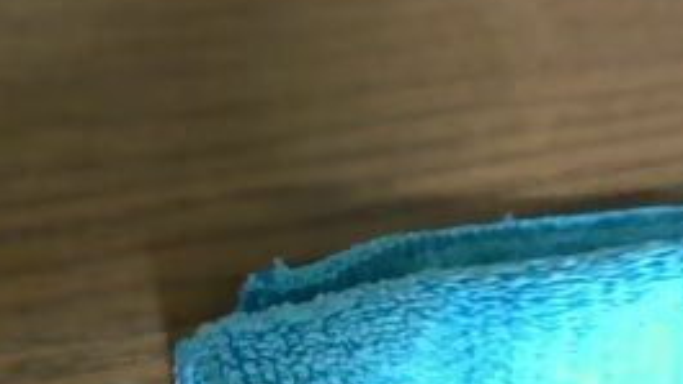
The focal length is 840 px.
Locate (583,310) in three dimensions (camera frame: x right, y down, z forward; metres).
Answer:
(0.048, 0.023, 0.166)

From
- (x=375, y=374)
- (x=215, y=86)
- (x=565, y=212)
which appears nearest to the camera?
(x=375, y=374)

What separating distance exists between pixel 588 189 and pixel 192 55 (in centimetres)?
9.4

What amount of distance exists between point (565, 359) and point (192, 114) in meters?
0.087

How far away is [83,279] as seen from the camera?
0.501ft

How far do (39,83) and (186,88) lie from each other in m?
0.027

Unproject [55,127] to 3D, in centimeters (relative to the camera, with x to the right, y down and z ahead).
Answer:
(-5.2, -1.2, 15.4)

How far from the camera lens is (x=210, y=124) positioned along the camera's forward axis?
164 mm

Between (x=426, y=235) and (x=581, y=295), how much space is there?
0.033m

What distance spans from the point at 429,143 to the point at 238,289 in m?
0.051

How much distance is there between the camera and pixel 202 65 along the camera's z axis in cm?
16.5

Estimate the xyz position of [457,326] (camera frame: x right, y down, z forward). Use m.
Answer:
(0.021, 0.024, 0.154)

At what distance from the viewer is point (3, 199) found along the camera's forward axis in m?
0.150

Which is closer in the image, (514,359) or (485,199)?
(514,359)

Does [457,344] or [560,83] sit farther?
[560,83]

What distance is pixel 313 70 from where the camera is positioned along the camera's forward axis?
0.173 m

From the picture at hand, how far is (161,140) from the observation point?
160 millimetres

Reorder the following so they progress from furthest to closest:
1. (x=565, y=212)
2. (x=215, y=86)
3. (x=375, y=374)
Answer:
(x=565, y=212)
(x=215, y=86)
(x=375, y=374)

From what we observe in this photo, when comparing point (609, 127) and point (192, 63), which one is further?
point (609, 127)

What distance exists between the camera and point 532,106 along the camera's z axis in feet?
0.623

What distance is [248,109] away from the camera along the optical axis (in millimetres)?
167

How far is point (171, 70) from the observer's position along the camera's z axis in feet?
0.533

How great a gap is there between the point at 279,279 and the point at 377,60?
0.052 meters
